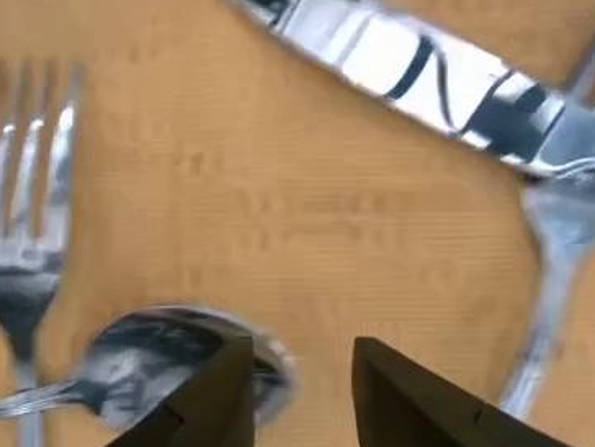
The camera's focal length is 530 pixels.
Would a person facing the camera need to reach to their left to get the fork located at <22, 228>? no
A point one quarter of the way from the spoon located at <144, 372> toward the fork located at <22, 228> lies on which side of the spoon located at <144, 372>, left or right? left
